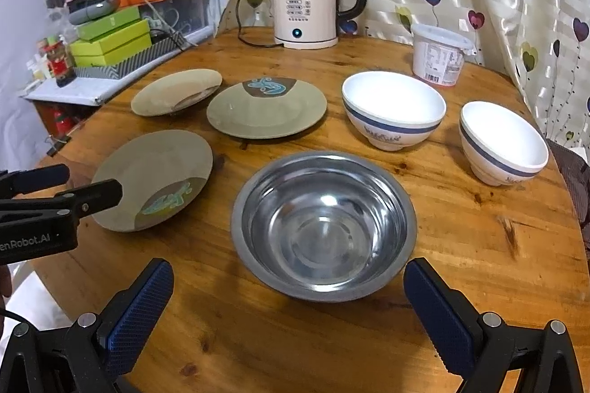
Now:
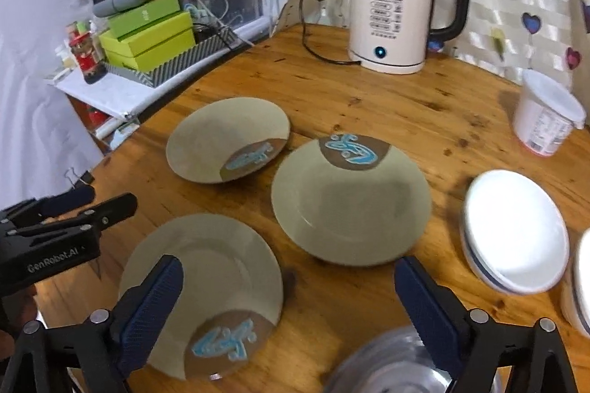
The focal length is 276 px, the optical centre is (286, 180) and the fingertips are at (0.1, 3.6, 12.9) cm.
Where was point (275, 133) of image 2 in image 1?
[211, 84]
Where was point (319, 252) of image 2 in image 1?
[243, 135]
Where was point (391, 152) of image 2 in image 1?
[297, 83]
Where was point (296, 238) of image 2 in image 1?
[225, 130]
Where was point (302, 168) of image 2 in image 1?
[230, 98]
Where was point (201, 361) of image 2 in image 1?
[150, 215]
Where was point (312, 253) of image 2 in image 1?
[238, 136]
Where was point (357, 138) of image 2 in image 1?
[271, 79]
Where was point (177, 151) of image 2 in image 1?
[139, 103]
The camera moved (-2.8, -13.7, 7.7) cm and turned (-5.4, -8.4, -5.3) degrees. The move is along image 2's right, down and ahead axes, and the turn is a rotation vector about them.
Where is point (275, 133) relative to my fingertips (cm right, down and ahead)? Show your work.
In image 1: (211, 84)
Lens distortion: too large to triangulate
Estimated depth ≈ 31.1 cm
Right of the camera = (x - centre x) × depth / focal length = (275 - 286) × 31.1 / 276 = -1.2 cm
Down from the camera = (y - centre y) × depth / focal length = (133 - 180) × 31.1 / 276 = -5.3 cm
Offset = (right, down, depth) - fingertips = (-1.2, -5.3, 31.1) - (0.1, 3.6, 12.9) = (-1.3, -8.9, 18.2) cm
Would the fingertips close on that exact spot? no
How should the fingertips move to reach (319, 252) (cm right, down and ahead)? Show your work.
In image 1: (243, 135)
Lens distortion: small
With the camera's turn undone = (243, 135) rotated by (5.4, 8.4, 5.3) degrees = (289, 106)
Shift in y = 106 - 252 = -146 px
Pixels from centre = 106 - 180 = -74 px
Depth = (focal length × move down - pixels from centre × move ahead) / shift = (276 × (-13.7) - (-74) × 7.7) / (-146) = (-3781.2 - (-569.8)) / (-146) = -3211.4 / (-146) = 22.0 cm
Right of the camera ≈ 2.7 cm
Down from the camera ≈ 5.9 cm
Offset = (right, down, depth) - fingertips = (2.7, 5.9, 22.0) - (0.1, 3.6, 12.9) = (2.6, 2.3, 9.1) cm
Would the fingertips close on that exact spot? no
